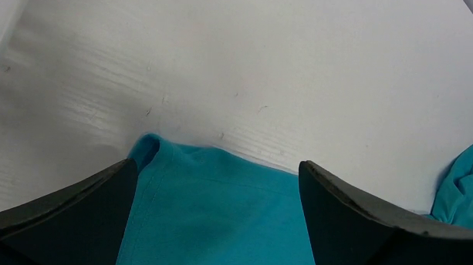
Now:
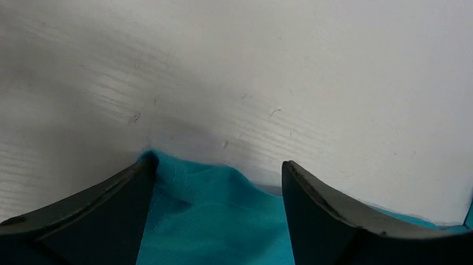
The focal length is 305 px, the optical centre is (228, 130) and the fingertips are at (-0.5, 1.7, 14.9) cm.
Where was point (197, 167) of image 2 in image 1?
[191, 149]
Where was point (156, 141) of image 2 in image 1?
[164, 131]
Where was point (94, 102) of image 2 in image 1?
[115, 98]
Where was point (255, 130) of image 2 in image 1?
[246, 124]
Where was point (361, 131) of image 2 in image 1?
[337, 126]
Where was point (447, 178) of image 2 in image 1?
[414, 170]
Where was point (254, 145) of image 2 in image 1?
[246, 136]
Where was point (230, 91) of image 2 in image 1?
[225, 90]
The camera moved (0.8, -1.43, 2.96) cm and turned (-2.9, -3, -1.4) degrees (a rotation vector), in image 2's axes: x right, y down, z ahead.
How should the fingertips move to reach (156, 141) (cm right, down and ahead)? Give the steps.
Same point in image 1: (164, 131)
Lens distortion: small
Corrected for the turn = (164, 131) rotated by (2.9, 3, 1.4) degrees = (181, 114)
Shift in y = 114 - 141 = -27 px
Pixels from centre = 114 - 130 = -16 px
Depth = (focal length * move down - pixels from centre * move ahead) / shift = (305 * (-1.43) - (-16) * 2.96) / (-27) = (-436.15 - (-47.36)) / (-27) = -388.79 / (-27) = 14.4 cm
Right of the camera = (x - centre x) * depth / focal length = (156 - 228) * 14.4 / 305 = -3.4 cm
Down from the camera = (y - centre y) * depth / focal length = (141 - 130) * 14.4 / 305 = 0.5 cm
Offset = (right, down, depth) - fingertips = (-3.4, 0.5, 14.4) - (-0.5, 1.7, 14.9) = (-2.9, -1.2, -0.5) cm
Between the fingers? maybe
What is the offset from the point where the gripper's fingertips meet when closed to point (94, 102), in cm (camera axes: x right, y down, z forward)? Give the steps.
Same point in image 1: (115, 98)
Lens distortion: small
Corrected for the turn = (115, 98) rotated by (2.9, 3, 1.4) degrees = (133, 80)
Shift in x = 133 - 94 = 39 px
Pixels from centre = 133 - 228 = -95 px
Depth = (focal length * move right - pixels from centre * move ahead) / shift = (305 * 0.8 - (-95) * 2.96) / 39 = (244 - (-281.2)) / 39 = 525.2 / 39 = 13.5 cm
Right of the camera = (x - centre x) * depth / focal length = (94 - 228) * 13.5 / 305 = -5.9 cm
Down from the camera = (y - centre y) * depth / focal length = (102 - 130) * 13.5 / 305 = -1.2 cm
Offset = (right, down, depth) - fingertips = (-5.9, -1.2, 13.5) - (-0.5, 1.7, 14.9) = (-5.4, -2.9, -1.4) cm
Between the fingers? no
